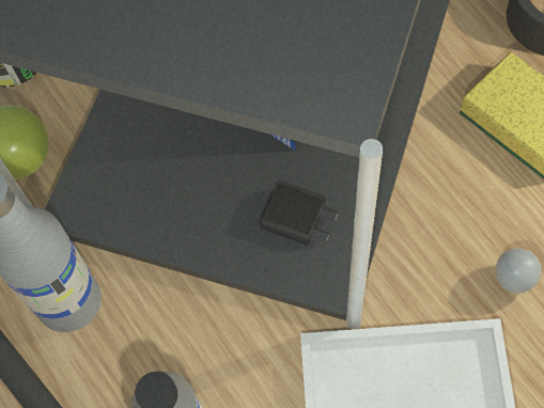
(1) Compute the depth of the ball at (517, 270) in camera coordinates. [centimetres]
Solution: Measured from the camera, the ball at (517, 270) is 80.3 cm away.
(2) Between the point at (128, 108) and the point at (392, 10), which is nearer the lens?
Solution: Of the point at (392, 10) and the point at (128, 108), the one in front from the camera's view is the point at (392, 10).
(3) From where this photo was taken, how far away is the point at (95, 249) in centimetres?
Solution: The estimated depth of the point at (95, 249) from the camera is 87.2 cm.
(4) Where along the depth axis is the point at (173, 335), counting from the camera in centimetres?
Solution: The range from the camera to the point at (173, 335) is 83.4 cm.
(5) Distance of the point at (231, 330) from the lens in centimetres?
Solution: From where the picture was taken, the point at (231, 330) is about 83.3 cm away.
(6) What distance separates the point at (257, 250) from the camera in centimetres?
Solution: The point at (257, 250) is at a depth of 84.8 cm.
(7) How far does the camera sit from the point at (151, 222) in centimetres?
Solution: The distance from the camera to the point at (151, 222) is 86.5 cm.
(8) Find the distance between the ball at (517, 270) and the point at (173, 335). [centimetres]
Solution: The point at (173, 335) lies at a distance from the ball at (517, 270) of about 30.7 cm.
